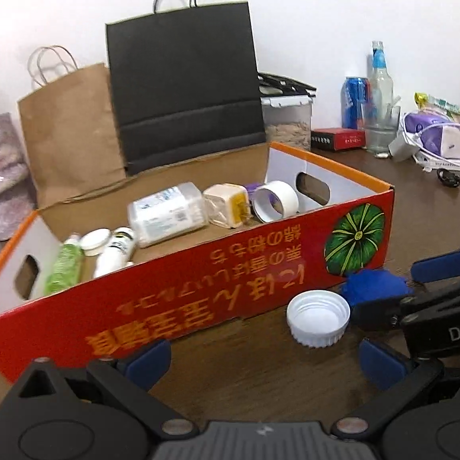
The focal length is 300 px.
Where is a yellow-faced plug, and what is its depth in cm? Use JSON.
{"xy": [227, 206], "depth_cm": 30.4}
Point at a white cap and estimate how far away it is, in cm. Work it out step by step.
Location: (318, 317)
Edge pixels: (286, 316), (348, 321)
Apparent span = sqrt((348 - 286)^2 + (321 - 316)^2) = 62 px
Real span ≈ 3.9 cm
Depth = focal length * real span / apparent span = 300 * 3.9 / 62 = 18.9 cm
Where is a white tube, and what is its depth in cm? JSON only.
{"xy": [115, 253], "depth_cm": 25.6}
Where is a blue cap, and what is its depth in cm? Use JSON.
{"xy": [373, 285], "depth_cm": 19.8}
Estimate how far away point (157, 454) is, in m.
0.05
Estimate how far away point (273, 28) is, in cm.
48.8
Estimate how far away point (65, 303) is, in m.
0.14
